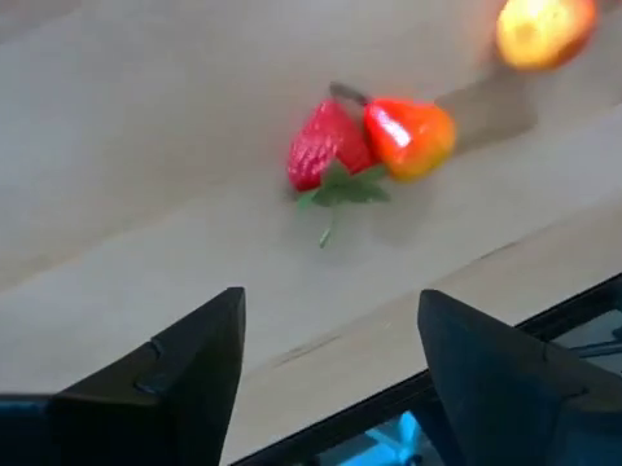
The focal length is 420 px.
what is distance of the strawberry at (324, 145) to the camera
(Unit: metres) 0.144m
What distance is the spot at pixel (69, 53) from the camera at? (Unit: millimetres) 137mm
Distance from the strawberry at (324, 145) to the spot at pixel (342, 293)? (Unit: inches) 3.1in
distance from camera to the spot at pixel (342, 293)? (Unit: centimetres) 19.8cm
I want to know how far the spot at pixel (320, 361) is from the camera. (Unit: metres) 0.209m
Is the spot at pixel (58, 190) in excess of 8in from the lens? nope
